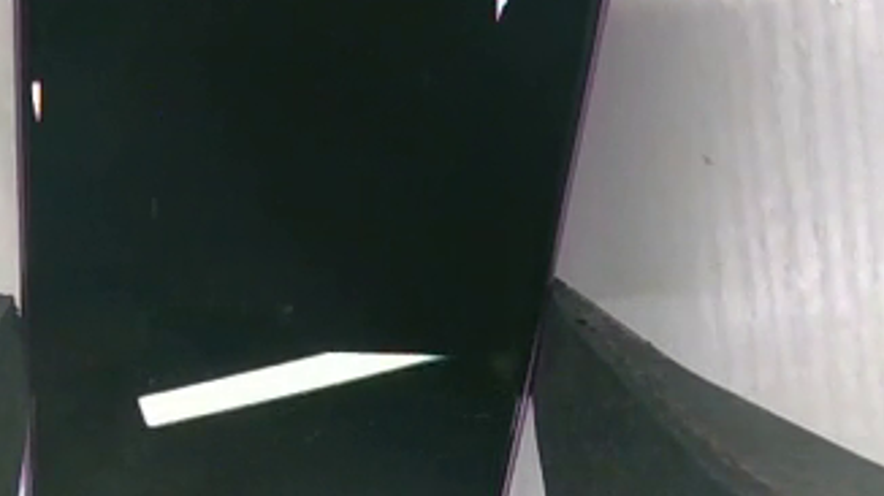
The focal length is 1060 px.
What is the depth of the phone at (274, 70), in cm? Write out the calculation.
Actual span ≈ 6.8 cm
Endpoints: (17, 67), (589, 74)
Apparent span = √((589 − 17)² + (74 − 67)²) = 572 px
Depth = focal length × actual span ÷ apparent span = 1060 × 6.8 ÷ 572 = 12.6 cm
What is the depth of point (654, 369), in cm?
10.9
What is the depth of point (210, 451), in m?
0.143
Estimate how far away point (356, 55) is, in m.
0.123
